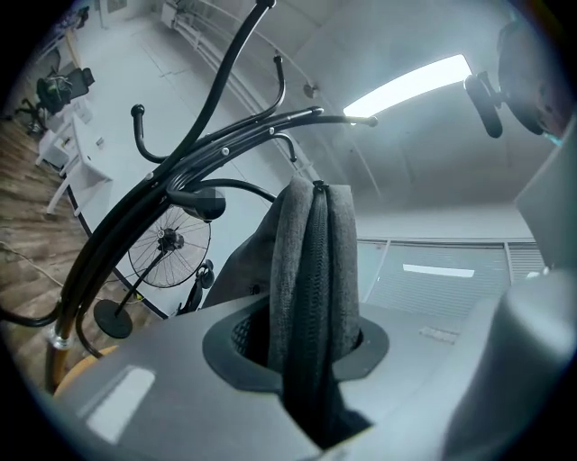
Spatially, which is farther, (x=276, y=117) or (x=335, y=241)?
(x=276, y=117)

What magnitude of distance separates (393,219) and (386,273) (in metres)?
0.697

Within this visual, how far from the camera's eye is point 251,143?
18.8 centimetres

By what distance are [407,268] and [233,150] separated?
1.350 meters

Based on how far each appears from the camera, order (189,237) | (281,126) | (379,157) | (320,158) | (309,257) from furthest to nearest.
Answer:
(320,158) → (379,157) → (189,237) → (281,126) → (309,257)

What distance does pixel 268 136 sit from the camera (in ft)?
0.663

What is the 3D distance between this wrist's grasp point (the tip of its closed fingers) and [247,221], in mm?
1705

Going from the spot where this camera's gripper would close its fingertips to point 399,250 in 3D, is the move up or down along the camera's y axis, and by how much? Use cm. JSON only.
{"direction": "down", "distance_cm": 15.3}

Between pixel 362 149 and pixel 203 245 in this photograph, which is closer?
pixel 203 245

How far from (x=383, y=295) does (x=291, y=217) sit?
1204 millimetres

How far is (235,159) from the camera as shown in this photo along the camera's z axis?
1.624 metres

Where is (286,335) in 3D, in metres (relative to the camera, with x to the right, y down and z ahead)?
(-0.002, 0.059, 0.064)

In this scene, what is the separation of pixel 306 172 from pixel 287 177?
1.393 feet

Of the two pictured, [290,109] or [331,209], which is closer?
[331,209]

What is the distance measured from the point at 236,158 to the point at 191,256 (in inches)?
53.23

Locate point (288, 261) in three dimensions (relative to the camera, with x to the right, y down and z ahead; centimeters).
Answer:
(-0.1, 1.9, 7.6)

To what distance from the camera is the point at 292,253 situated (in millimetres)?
77

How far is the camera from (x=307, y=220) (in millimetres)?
86

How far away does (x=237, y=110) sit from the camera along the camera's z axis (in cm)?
156.1

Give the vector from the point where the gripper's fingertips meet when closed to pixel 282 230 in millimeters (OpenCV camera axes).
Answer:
(-13, -53, -27)

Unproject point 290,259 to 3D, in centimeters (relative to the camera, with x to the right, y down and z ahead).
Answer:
(0.0, 1.8, 7.6)

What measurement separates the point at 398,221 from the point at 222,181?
5.575 feet

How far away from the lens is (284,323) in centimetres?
6.6

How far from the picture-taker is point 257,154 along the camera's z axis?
1.787 meters

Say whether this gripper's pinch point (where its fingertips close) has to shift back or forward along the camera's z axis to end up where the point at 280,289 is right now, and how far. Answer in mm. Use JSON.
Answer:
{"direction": "back", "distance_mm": 38}

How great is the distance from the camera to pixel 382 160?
4.883ft

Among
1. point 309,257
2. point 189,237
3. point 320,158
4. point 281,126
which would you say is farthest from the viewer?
point 320,158
